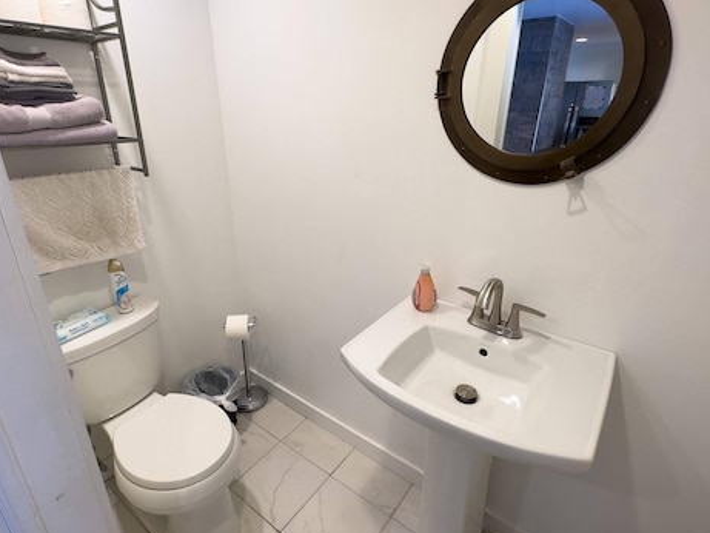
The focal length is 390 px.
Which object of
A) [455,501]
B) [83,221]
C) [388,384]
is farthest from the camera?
[83,221]

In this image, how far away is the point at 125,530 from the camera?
137 centimetres

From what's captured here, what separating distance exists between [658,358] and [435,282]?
60 centimetres

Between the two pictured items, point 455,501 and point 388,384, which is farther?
point 455,501

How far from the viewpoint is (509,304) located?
116cm

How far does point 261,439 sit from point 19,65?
5.29ft

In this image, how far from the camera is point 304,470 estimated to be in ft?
5.36

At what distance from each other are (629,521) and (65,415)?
56.7 inches

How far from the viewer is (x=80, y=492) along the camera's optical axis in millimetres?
686

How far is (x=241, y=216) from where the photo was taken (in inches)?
70.8

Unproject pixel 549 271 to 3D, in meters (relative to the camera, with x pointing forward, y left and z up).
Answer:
(1.07, -0.52, -0.02)

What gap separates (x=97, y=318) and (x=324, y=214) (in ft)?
2.89

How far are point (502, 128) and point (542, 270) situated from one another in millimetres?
393

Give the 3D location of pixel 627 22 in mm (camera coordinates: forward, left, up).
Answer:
(861, -570, 510)

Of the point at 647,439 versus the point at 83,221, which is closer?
the point at 647,439

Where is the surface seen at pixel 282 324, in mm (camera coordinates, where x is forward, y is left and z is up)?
(1851, 351, -281)

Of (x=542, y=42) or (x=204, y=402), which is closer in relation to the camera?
(x=542, y=42)

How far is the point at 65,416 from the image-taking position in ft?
2.07

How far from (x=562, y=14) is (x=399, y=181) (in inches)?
22.1

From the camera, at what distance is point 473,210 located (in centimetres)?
115

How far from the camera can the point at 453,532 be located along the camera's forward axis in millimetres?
1130

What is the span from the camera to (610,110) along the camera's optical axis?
0.91 m

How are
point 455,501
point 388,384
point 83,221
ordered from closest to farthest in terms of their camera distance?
point 388,384, point 455,501, point 83,221
